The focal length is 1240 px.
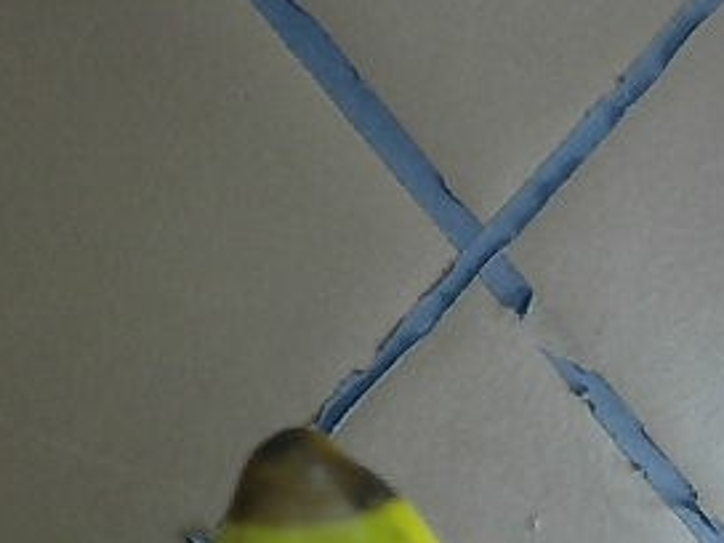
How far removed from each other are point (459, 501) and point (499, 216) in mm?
85

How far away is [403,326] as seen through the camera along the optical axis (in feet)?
1.13

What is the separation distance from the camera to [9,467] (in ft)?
0.98

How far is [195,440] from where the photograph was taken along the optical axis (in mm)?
322

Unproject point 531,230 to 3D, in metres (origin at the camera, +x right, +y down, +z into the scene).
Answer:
(0.048, -0.012, 0.357)

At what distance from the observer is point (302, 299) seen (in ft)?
1.07

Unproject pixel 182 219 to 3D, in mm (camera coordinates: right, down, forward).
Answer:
(-45, -13, 306)

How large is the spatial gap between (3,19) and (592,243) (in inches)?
7.13

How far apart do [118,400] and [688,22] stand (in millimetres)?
195

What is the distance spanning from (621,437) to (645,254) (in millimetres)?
58

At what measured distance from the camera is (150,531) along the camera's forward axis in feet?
1.05

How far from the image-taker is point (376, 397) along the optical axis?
34.5cm

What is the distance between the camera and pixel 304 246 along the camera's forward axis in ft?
1.06

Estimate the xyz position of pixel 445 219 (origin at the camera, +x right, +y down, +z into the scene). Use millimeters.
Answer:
(23, -14, 342)

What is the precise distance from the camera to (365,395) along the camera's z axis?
343 millimetres

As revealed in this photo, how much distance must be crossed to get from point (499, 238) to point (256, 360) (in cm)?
7.8

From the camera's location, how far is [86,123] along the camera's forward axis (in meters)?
0.29

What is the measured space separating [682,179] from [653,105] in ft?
0.09
